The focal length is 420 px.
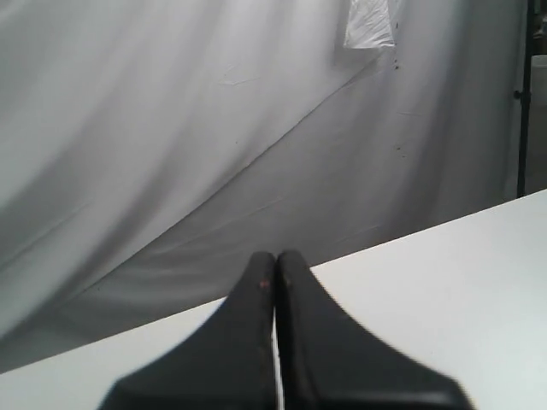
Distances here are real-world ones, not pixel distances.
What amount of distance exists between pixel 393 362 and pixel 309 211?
51.47 inches

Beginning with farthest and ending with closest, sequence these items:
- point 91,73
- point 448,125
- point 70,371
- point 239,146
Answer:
point 448,125, point 239,146, point 91,73, point 70,371

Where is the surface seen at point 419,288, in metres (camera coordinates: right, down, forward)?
(0.228, 0.158, 0.655)

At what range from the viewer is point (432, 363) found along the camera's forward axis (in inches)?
21.09

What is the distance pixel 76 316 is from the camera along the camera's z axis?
1198mm

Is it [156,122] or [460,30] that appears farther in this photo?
[460,30]

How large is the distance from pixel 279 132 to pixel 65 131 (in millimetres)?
556

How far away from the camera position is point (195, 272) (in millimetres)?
1305

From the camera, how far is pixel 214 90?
1102mm

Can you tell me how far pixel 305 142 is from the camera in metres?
1.265

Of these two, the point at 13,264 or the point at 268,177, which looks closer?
the point at 13,264

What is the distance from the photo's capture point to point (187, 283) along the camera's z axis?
1308mm

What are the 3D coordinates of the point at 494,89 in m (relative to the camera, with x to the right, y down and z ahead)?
(0.740, -0.322, 1.413)

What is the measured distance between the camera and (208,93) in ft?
3.609

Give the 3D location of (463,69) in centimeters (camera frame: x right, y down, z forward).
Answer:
(60.5, -36.8, 133.9)

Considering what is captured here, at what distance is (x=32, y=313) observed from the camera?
113.6 cm

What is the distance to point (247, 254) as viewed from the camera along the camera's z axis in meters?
1.348

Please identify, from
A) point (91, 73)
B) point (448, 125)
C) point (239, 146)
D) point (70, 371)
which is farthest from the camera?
point (448, 125)

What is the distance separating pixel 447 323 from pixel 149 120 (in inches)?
31.93

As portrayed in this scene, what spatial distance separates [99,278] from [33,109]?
49.1 centimetres

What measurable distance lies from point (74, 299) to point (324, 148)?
0.839m

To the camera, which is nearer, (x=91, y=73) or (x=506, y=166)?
(x=91, y=73)

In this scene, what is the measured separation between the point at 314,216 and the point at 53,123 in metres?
0.796
